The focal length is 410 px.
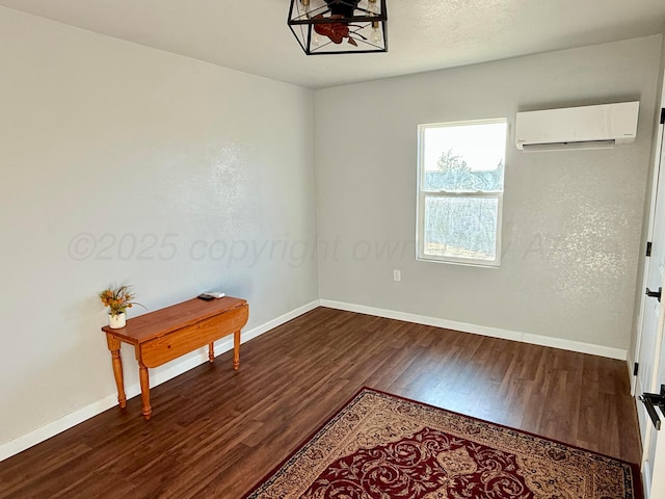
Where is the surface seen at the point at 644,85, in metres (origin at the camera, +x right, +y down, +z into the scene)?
(2.29, -1.20, 3.03)

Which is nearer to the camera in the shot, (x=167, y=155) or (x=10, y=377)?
(x=10, y=377)

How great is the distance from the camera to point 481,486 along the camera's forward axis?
80.9 inches

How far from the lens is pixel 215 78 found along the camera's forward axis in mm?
3402

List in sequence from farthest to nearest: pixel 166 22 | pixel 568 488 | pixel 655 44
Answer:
pixel 655 44
pixel 166 22
pixel 568 488

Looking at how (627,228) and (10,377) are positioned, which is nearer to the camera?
(10,377)

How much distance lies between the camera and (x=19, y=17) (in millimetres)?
2264

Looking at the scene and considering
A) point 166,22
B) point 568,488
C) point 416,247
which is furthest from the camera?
point 416,247

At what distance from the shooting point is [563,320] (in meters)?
3.57

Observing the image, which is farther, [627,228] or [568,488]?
[627,228]

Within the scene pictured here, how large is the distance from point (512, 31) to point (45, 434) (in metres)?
3.91

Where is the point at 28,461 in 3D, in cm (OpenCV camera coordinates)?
(-170, 118, 231)

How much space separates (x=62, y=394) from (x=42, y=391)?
0.42 feet

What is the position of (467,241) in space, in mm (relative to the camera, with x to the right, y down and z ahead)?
(1300, -75, 3984)

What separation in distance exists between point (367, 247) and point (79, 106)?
116 inches

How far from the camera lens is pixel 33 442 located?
2.44m

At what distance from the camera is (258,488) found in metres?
2.07

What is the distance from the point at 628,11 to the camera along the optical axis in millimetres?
2463

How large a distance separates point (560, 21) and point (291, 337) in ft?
10.7

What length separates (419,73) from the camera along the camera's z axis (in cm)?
391

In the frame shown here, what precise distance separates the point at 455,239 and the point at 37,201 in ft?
11.0

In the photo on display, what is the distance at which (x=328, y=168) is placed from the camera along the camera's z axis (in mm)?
4672

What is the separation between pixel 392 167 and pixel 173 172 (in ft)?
7.09
